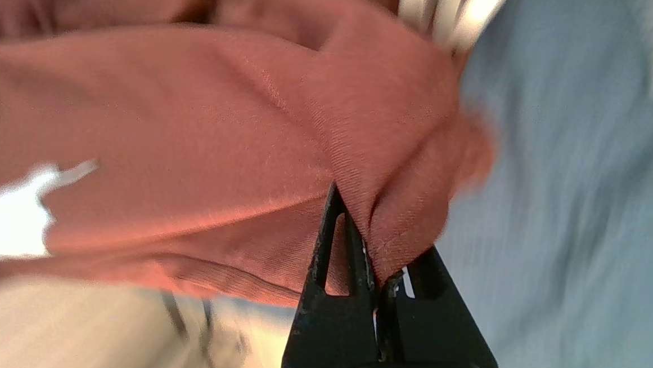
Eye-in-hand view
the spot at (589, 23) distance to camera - 169 mm
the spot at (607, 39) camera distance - 169 mm
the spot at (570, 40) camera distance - 175 mm
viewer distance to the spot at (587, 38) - 172 mm
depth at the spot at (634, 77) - 171 mm
